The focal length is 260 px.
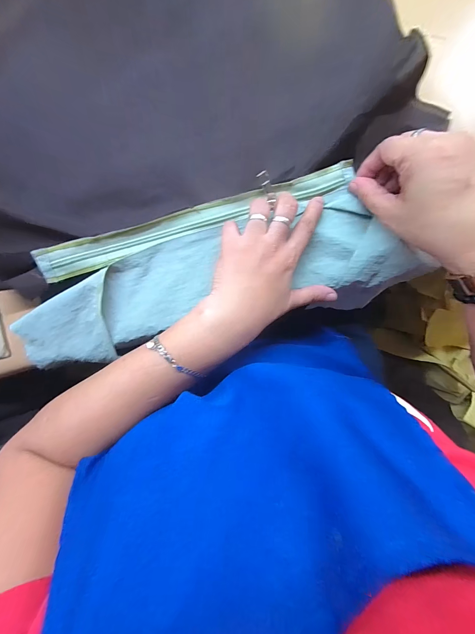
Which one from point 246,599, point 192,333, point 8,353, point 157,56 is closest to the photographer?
point 246,599

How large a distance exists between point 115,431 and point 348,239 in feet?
0.932

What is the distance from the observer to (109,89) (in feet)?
0.869

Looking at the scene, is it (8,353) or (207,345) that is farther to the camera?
(8,353)

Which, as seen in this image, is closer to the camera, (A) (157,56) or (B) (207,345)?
(B) (207,345)

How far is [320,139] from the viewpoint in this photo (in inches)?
10.29

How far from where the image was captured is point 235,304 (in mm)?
224

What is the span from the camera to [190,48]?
25.6 centimetres

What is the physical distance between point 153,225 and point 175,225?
0.077 ft

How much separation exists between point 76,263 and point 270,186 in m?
0.215

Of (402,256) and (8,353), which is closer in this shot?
(402,256)

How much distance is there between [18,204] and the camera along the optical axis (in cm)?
25.1

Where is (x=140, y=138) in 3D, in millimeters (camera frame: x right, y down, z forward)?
(-103, -187, 275)

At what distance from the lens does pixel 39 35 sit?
250 millimetres

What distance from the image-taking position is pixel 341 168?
0.883 ft

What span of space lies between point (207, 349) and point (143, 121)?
0.249 m

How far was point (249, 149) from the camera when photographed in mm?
272

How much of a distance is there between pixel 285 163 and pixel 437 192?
0.136m

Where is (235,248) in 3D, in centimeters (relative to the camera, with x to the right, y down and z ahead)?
(-0.2, -6.0, 23.4)

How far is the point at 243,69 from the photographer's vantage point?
0.848ft

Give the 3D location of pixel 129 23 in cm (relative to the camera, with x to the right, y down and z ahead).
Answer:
(-10.4, -28.2, 25.3)

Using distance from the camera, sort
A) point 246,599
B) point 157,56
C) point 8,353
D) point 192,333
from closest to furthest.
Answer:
point 246,599 < point 192,333 < point 157,56 < point 8,353

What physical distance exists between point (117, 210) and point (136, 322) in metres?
0.122
